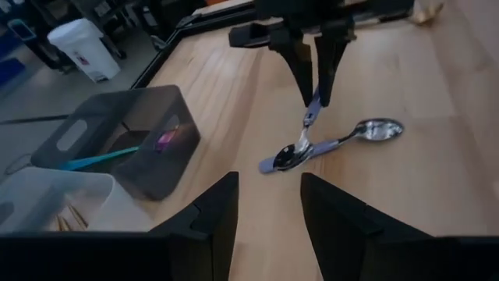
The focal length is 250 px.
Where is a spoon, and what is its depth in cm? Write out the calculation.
Pixel: (378, 129)
Opposite edges: (259, 164), (399, 122)
Span in the image = sqrt((399 - 259)**2 + (164 - 122)**2) = 146 px
True span ~ 16.4 cm
Depth = focal length * true span / span in the image = 250 * 16.4 / 146 = 28.1 cm
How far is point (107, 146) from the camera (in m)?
0.430
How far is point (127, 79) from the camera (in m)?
2.792
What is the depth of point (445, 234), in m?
0.199
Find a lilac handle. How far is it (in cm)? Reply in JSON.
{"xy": [328, 145], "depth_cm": 28.6}
